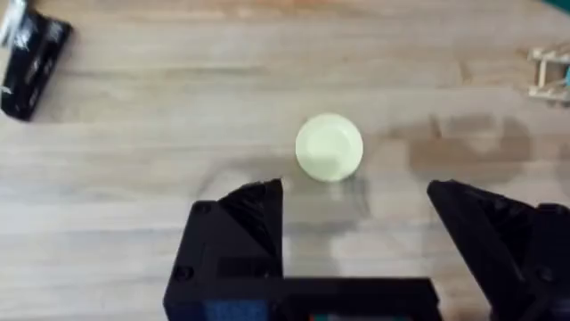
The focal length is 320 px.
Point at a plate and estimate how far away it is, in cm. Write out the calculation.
Position in the image: (329, 146)
Edge pixels: (329, 112), (329, 181)
Size in the image = 181 - 112 = 69 px
True size: about 11.8 cm
Distance from the camera = focal length * true size / size in the image = 320 * 11.8 / 69 = 54.7 cm
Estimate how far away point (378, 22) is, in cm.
57.6
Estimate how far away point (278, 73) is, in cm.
56.6
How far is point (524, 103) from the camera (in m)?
0.571
